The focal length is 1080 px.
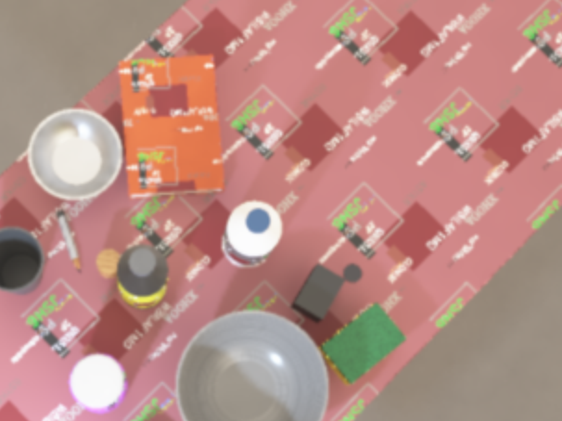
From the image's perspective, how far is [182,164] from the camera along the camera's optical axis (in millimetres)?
1398

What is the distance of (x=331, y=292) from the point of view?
1.36 metres

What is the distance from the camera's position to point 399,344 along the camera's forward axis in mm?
1369

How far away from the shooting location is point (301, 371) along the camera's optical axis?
135.3cm

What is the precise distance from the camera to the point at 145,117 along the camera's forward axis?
1.41 meters

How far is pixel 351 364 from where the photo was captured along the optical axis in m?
1.35

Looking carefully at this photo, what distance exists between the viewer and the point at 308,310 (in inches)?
53.30

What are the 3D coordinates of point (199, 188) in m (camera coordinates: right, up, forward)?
(-0.106, 0.029, 1.394)

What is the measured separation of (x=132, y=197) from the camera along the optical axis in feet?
4.60

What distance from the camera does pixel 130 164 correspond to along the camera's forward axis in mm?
1389
